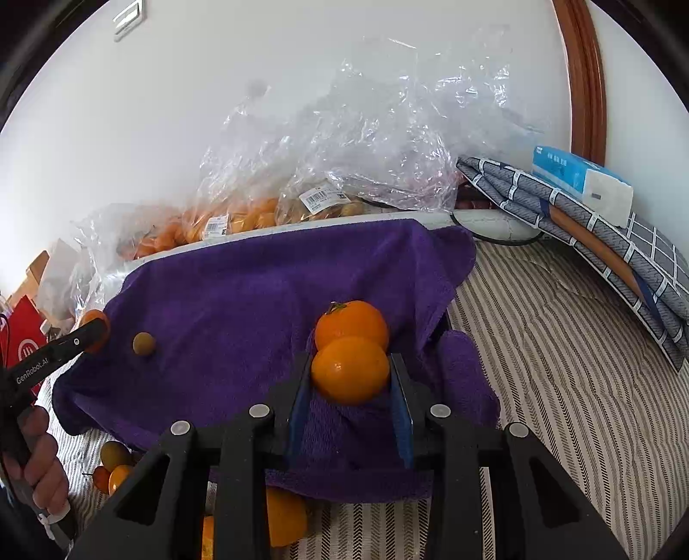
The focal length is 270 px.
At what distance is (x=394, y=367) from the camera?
0.10 metres

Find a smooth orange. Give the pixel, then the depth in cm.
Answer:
(350, 371), 9.8 cm

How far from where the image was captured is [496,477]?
5.6 cm

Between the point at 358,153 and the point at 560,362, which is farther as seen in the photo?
the point at 358,153

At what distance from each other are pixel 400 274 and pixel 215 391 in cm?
16.2

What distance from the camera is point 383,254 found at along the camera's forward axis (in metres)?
0.22

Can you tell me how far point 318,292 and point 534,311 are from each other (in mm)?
175

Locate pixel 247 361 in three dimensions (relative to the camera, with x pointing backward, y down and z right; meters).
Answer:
(-0.175, 0.049, -0.072)

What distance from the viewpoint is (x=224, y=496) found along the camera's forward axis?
0.04m

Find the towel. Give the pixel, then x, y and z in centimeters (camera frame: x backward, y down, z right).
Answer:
(241, 280), at (-24.7, -1.2, -10.6)

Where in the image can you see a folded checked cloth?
[603, 224]

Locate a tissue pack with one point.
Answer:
[581, 181]

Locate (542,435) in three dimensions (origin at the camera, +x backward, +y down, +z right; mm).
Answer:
(-104, 80, 109)

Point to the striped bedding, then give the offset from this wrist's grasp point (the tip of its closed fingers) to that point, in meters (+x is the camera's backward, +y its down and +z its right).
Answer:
[560, 388], offset (0.009, 0.024, 0.133)

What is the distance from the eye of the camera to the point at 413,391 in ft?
0.29

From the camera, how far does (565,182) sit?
0.711ft

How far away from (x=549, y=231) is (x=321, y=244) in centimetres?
21.5

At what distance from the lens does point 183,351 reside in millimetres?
190

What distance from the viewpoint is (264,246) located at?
24.8 cm

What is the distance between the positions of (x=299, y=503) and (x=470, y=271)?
0.21 meters

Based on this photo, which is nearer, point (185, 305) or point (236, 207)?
point (185, 305)

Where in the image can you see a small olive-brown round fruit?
[143,343]

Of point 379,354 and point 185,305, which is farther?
point 185,305
